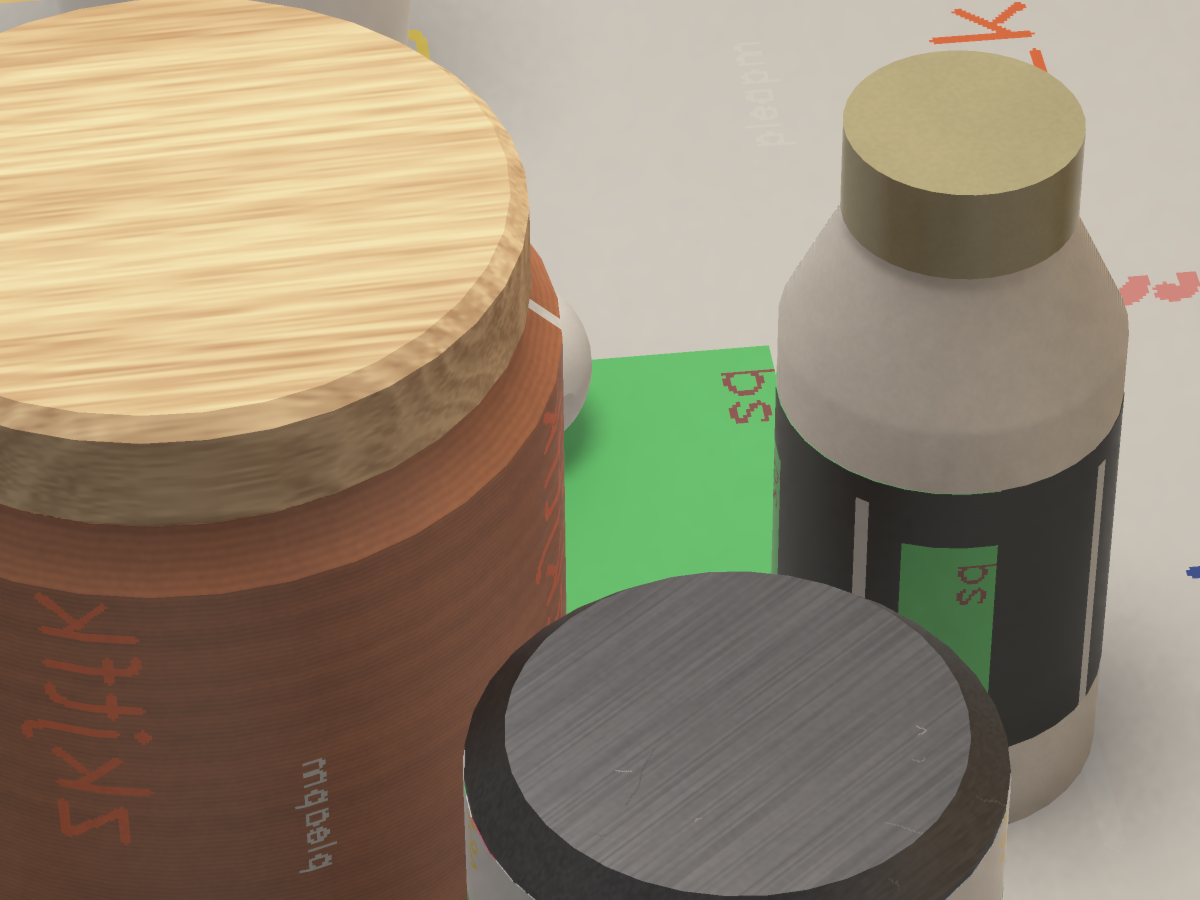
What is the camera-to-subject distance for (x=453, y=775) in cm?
51.3

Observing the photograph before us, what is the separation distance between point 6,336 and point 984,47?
1.029 feet

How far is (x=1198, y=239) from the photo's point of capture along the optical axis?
2.376 feet

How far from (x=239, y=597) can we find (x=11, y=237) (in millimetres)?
47

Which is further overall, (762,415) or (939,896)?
(762,415)

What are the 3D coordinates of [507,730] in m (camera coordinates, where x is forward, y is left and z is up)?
(0.449, 0.009, -0.027)

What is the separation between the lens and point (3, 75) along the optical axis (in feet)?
1.688

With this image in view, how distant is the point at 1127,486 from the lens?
2.231 feet

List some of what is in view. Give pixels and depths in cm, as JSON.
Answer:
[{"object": "bottle", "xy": [962, 392], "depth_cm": 57.8}]

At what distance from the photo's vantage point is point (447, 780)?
513 millimetres

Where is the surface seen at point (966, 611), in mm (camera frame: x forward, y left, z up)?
(599, -47, -21)

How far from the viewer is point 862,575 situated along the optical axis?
600mm

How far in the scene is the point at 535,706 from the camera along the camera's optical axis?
45.2 centimetres

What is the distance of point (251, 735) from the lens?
49.4 cm

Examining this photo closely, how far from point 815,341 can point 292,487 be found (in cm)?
12.5

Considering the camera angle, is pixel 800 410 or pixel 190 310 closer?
pixel 190 310

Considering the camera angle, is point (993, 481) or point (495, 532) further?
point (993, 481)

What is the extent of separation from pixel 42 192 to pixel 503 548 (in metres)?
0.062
